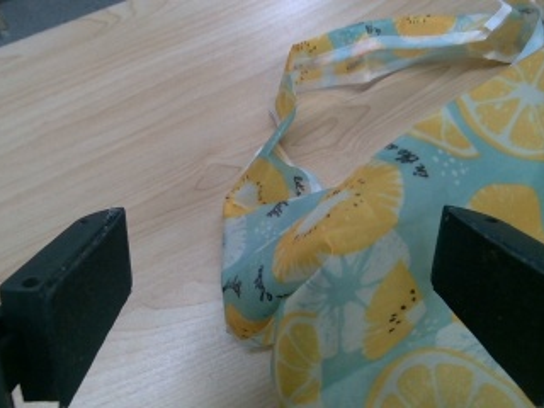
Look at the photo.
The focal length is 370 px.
Q1. How far back from the lens is pixel [206, 291]? Use centimetres.
A1. 20.0 centimetres.

Q2. Distance from camera: which is greater, pixel [133, 288] or pixel [104, 102]?
A2. Pixel [104, 102].

Q3. Is pixel [228, 133] less than 14 centimetres away from where the picture was taken? (Y/N)
A3. N.

Q4. Which object lies further away from the lens, pixel [26, 192] or pixel [439, 46]?
A4. Pixel [439, 46].

Q5. Please report the distance between the lens and pixel [208, 162]. Use centimetres.
A5. 23.5 centimetres.

Q6. how far apart pixel [104, 102] and pixel [133, 288]
Use centimetres.
A6. 13.6 centimetres.

Q7. How long would a straight line from pixel [26, 192] to pixel [208, 162] be? Use centimetres.
A7. 11.6 centimetres.

Q8. How far does pixel [228, 133] sit from pixel [439, 46]? Use centimetres.
A8. 15.4 centimetres.

